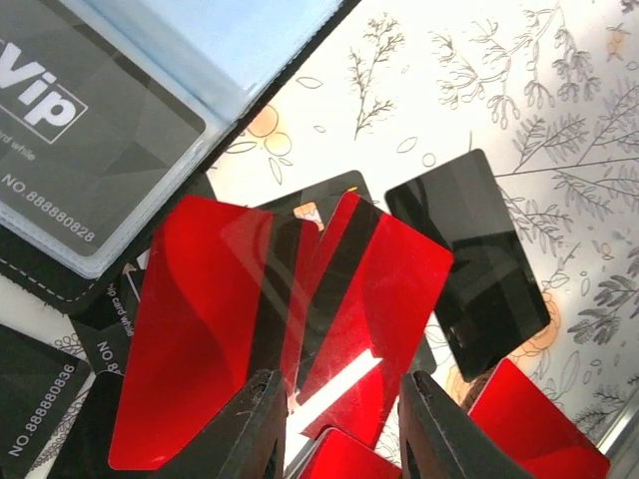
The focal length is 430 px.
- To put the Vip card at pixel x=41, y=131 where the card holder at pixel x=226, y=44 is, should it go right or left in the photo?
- right
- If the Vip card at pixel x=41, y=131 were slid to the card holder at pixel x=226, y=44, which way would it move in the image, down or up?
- up
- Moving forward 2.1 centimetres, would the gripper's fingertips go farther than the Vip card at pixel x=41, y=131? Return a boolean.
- false
